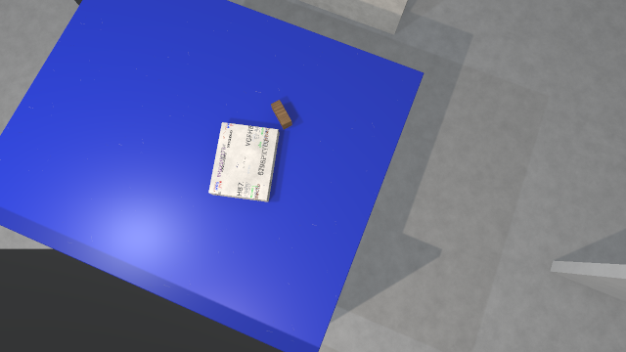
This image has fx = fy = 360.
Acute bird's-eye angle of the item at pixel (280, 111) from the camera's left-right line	61 deg
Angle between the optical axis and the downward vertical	11 deg
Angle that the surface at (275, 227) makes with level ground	0 deg
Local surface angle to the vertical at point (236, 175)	90 deg
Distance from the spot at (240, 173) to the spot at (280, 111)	19.2 cm
